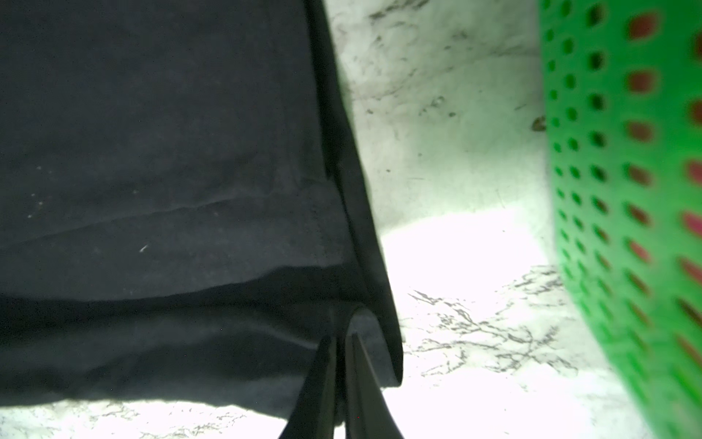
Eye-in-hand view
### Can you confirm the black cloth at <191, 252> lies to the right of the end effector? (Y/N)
N

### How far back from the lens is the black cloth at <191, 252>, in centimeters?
12.7 cm

